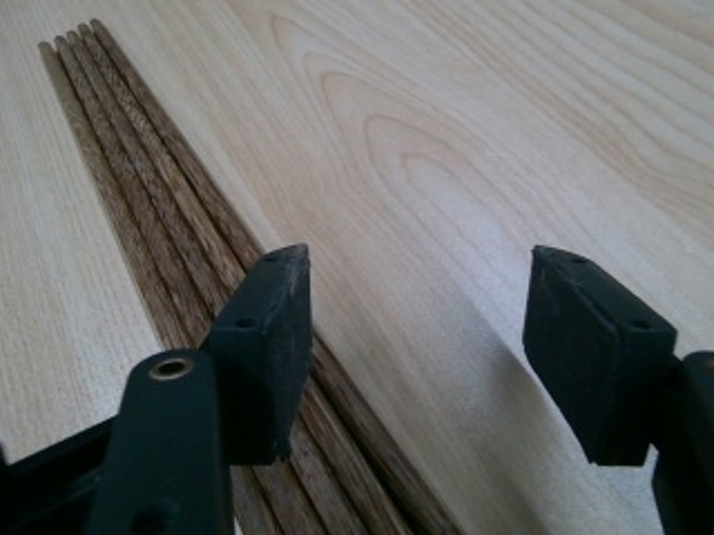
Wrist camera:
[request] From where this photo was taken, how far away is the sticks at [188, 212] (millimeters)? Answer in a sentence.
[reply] The camera sees the sticks at [188, 212] at a depth of 145 millimeters.
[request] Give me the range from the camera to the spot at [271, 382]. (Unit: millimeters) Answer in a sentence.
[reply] The camera sees the spot at [271, 382] at a depth of 71 millimeters.
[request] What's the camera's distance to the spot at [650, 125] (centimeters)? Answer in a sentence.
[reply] From where the picture was taken, the spot at [650, 125] is about 14.4 centimeters away.
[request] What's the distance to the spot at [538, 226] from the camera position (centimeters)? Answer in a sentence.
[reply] From where the picture was taken, the spot at [538, 226] is about 13.0 centimeters away.
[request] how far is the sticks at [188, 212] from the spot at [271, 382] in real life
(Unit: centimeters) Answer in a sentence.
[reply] The spot at [271, 382] and the sticks at [188, 212] are 9.0 centimeters apart.
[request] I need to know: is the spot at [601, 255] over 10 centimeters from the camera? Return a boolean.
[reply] True
